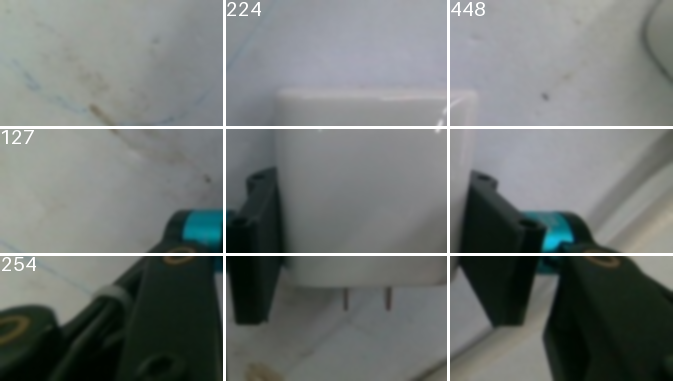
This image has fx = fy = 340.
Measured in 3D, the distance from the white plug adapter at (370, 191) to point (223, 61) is 2 inches.
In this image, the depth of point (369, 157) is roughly 3 inches.
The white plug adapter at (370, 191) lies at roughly 3 inches from the camera.
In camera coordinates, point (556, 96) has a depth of 4 inches.
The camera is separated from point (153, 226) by 4 inches.
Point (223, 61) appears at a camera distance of 4 inches.
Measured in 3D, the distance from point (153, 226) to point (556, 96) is 5 inches.
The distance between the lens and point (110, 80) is 4 inches.
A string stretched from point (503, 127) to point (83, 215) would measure 5 inches.
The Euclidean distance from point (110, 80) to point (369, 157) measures 3 inches.
